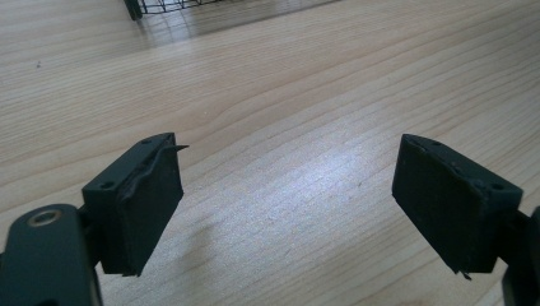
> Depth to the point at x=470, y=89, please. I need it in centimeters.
Around 18 cm.
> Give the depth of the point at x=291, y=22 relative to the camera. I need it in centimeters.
About 21 cm from the camera.
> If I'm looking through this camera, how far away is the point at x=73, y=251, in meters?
Depth: 0.05 m.
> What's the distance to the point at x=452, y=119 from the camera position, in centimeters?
Depth: 17 cm.
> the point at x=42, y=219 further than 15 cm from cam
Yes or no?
no
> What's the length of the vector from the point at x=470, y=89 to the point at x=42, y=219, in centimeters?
Around 23 cm.
